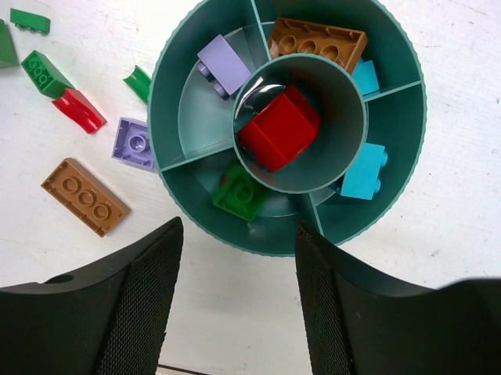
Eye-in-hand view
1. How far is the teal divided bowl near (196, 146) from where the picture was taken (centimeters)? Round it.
about 23 centimeters
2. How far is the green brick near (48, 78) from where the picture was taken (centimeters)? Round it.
about 22 centimeters
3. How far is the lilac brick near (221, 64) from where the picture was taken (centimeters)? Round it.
about 19 centimeters
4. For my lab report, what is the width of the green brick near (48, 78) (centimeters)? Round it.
about 2 centimeters
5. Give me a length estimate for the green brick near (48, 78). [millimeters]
about 37 millimeters
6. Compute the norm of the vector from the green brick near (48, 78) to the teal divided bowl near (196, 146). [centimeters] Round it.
about 12 centimeters
